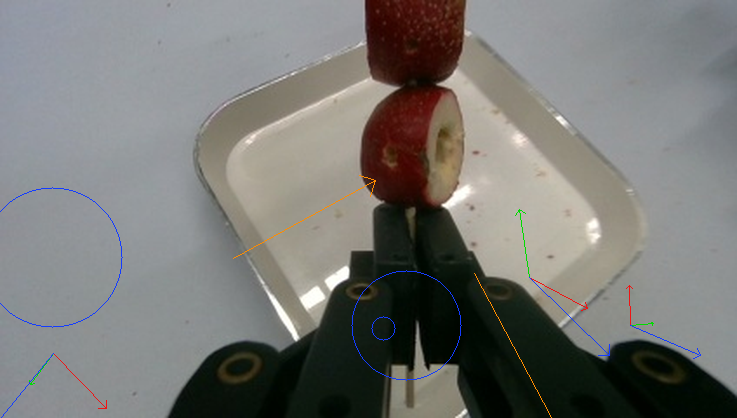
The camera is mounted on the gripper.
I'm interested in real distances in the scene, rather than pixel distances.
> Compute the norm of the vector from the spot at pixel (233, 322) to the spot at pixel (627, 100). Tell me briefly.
About 0.234 meters apart.
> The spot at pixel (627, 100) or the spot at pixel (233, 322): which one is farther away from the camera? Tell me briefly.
It's the spot at pixel (627, 100).
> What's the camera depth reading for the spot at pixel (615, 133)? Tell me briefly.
It's 0.200 meters away.
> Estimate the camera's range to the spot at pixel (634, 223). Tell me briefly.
The spot at pixel (634, 223) sits about 0.158 meters away.
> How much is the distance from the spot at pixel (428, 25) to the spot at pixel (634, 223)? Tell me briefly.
About 0.133 meters.
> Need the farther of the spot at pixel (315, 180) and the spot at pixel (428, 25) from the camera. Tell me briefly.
Probably the spot at pixel (315, 180).
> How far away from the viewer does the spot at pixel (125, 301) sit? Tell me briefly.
That's 0.140 meters.
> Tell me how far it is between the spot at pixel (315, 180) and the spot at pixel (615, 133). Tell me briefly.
My estimate is 0.162 meters.
